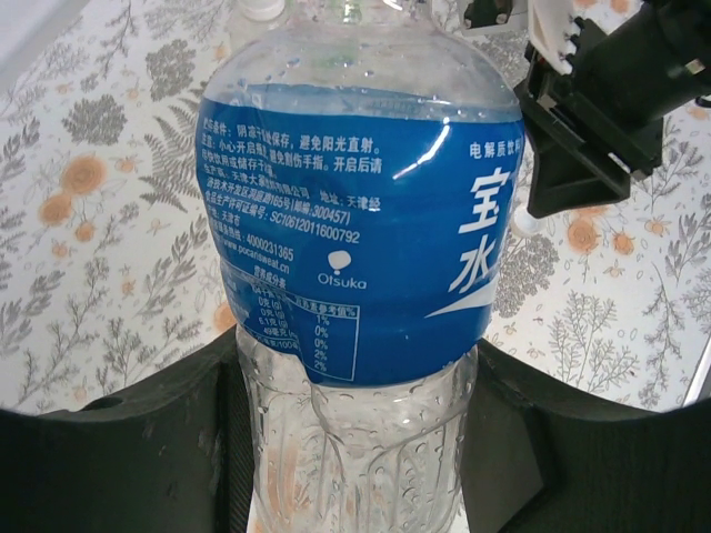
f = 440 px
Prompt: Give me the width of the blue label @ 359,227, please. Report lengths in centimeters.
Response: 5.1

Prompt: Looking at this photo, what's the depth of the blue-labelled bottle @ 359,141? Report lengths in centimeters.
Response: 5.8

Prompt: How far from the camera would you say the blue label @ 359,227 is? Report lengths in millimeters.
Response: 62

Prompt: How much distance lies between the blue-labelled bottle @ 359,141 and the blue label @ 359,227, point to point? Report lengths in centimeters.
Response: 1.2

